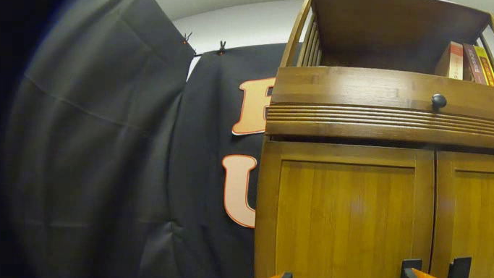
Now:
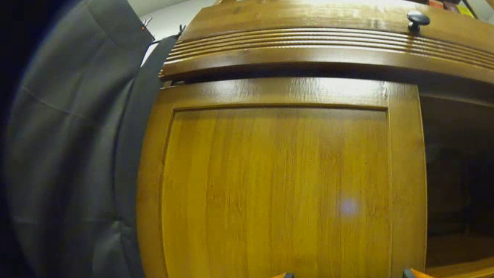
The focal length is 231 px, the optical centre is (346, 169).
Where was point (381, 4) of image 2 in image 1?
[412, 83]
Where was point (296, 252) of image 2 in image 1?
[362, 245]
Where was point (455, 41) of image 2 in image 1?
[463, 113]
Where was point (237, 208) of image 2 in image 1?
[331, 222]
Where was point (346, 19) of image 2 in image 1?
[388, 99]
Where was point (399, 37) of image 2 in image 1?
[424, 115]
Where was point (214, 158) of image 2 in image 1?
[316, 193]
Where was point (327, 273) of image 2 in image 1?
[377, 257]
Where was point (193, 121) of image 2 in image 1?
[298, 169]
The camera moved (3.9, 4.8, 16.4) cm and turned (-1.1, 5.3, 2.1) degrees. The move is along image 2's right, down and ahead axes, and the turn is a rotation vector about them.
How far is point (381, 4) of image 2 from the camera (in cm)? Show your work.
Match in image 1: (412, 83)
Lens distortion: too large to triangulate
Depth by eye ≈ 22.2 cm
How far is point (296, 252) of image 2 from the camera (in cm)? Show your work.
Match in image 1: (362, 245)
Lens distortion: too large to triangulate
Depth by eye ≈ 17.3 cm
